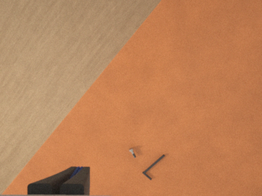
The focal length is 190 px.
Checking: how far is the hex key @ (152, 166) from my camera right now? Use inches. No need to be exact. Looks like 15 inches.
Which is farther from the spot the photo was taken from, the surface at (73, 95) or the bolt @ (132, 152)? The surface at (73, 95) lies farther out.
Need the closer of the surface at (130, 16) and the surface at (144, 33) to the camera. Closer: the surface at (144, 33)
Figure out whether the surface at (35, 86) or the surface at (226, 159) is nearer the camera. That would be the surface at (226, 159).
